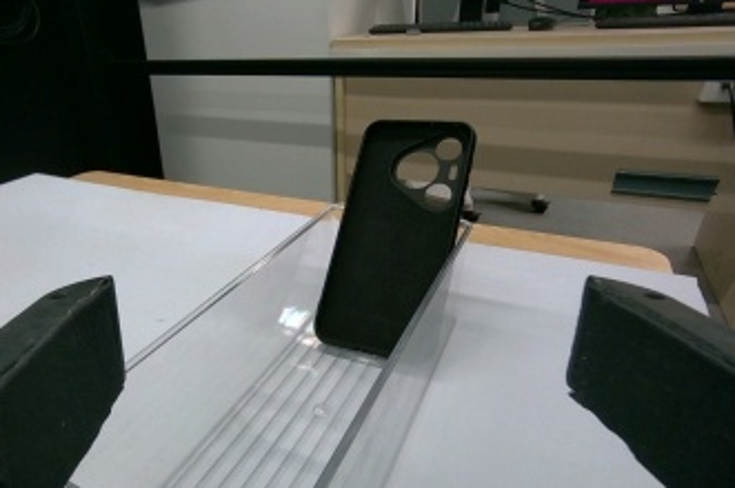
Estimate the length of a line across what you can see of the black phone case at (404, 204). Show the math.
Physical span ≈ 16.4 cm
Edges: (366, 351), (426, 123)
Span in pixels = sqrt((426 - 366)^2 + (351 - 123)^2) = 236 px
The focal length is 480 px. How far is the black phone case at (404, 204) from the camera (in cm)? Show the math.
Distance = focal length * physical span / span in pixels = 480 * 16.4 / 236 = 33.4 cm
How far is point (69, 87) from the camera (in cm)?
155.1
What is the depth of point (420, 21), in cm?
206.2
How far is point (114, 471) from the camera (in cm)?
20.3
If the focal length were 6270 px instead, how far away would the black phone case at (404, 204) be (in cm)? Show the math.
Distance = focal length * physical span / span in pixels = 6270 * 16.4 / 236 = 435.7 cm
